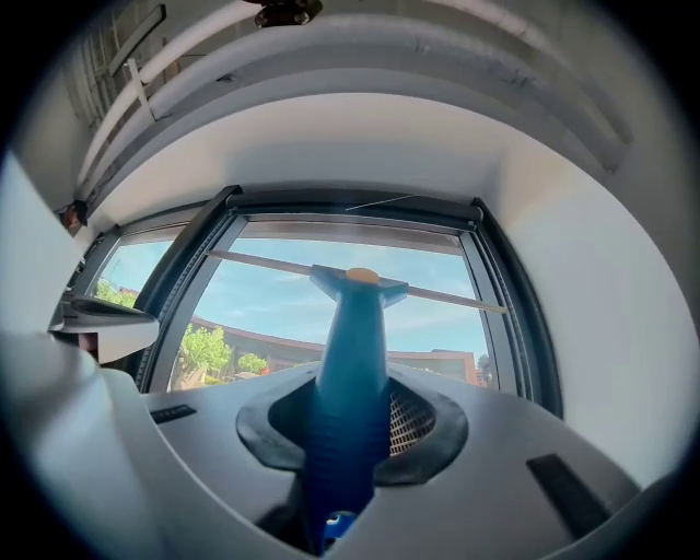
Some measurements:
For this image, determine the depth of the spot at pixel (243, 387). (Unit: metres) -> 0.061 metres.
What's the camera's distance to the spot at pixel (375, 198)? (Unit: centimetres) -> 42.6 centimetres.
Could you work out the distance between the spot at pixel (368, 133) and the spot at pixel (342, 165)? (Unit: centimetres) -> 11.9 centimetres.
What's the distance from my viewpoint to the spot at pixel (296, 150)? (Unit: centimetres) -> 40.3 centimetres.
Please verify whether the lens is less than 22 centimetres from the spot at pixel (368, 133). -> No.
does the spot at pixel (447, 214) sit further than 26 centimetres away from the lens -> Yes.
